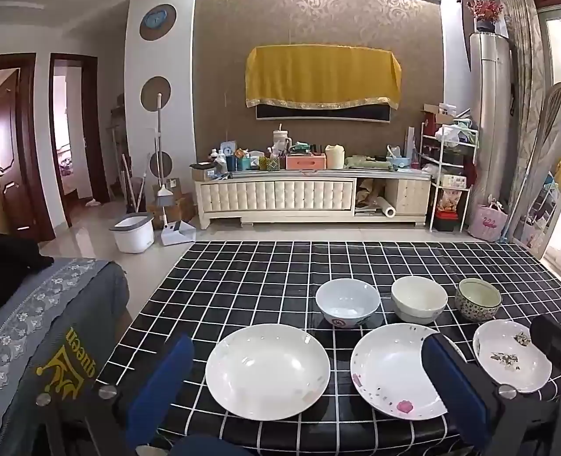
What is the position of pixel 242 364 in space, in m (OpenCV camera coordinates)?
(-0.062, 0.207, 0.374)

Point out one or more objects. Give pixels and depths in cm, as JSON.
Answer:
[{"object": "plain white plate", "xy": [267, 373], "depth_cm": 35.9}]

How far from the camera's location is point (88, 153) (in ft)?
9.425

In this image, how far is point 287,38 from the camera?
5.705ft

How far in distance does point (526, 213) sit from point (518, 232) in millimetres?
188

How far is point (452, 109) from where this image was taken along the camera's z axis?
1.709m

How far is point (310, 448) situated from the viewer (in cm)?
24.6

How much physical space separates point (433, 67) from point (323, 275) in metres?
2.153

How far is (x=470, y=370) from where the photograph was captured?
0.067m

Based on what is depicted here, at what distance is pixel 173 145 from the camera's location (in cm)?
211.3

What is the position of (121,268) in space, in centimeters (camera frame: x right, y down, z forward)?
(-53.7, 12.2, 78.1)

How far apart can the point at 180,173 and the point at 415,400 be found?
2302mm

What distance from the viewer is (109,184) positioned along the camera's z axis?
3118mm

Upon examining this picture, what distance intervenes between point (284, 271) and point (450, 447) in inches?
20.11

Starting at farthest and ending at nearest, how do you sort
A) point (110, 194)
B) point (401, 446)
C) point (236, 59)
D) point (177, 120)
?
point (110, 194), point (177, 120), point (236, 59), point (401, 446)

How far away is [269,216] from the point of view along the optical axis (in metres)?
1.934

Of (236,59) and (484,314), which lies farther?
(236,59)

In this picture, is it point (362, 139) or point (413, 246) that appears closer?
point (413, 246)
